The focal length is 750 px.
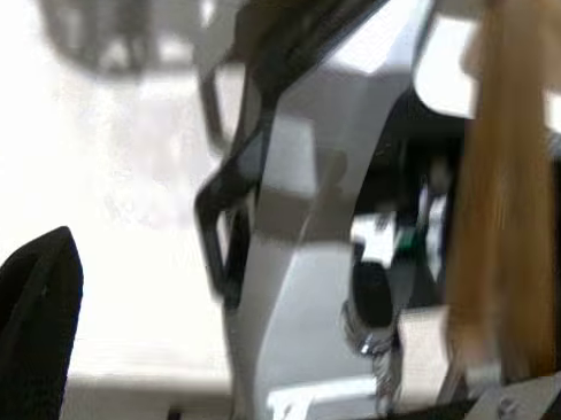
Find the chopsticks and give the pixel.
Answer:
(513, 208)

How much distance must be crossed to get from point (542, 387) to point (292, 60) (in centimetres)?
30.4

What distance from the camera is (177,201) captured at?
37.68 inches

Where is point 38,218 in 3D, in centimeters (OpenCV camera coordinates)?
(-30.2, 1.3, 95.8)

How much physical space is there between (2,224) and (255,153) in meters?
0.47

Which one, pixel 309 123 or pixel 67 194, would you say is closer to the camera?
pixel 309 123

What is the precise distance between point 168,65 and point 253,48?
94 millimetres

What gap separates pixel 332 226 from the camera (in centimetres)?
65.4

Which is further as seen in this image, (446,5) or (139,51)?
(139,51)

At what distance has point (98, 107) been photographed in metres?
0.85

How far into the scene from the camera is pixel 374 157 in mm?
647

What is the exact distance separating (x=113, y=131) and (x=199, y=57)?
14.1 centimetres

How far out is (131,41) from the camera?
2.634ft

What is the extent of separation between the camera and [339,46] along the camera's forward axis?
1.784ft

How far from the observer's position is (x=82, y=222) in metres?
0.97

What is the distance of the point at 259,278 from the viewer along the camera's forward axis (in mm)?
700

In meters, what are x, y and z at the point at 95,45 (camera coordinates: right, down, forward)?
(-0.189, -0.168, 0.804)
